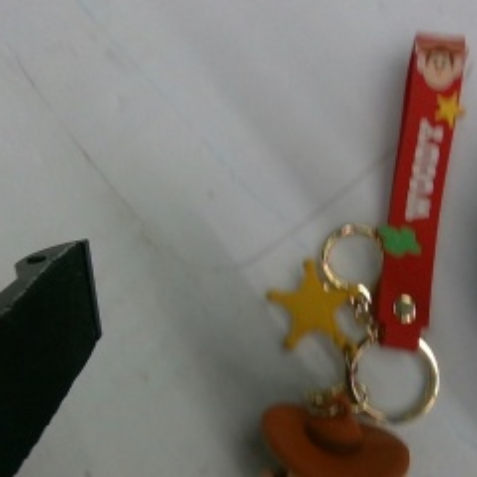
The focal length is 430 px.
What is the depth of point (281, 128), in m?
0.159
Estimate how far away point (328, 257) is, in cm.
14.8
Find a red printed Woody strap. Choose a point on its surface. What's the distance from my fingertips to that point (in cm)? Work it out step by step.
Where the fingertips would meet: pixel (288, 263), depth ≈ 11.2 cm
Red printed Woody strap: pixel (438, 64), depth ≈ 14.4 cm
Forward = object depth − fingertip depth = 14.4 − 11.2 = 3.2 cm
Right of the fingertips ≈ 5.3 cm
Down from the fingertips ≈ -6.5 cm
Total distance = √(forward² + right² + down²) = √(3.2² + 5.3² + (-6.5)²) = 9.0 cm
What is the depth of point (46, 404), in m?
0.075
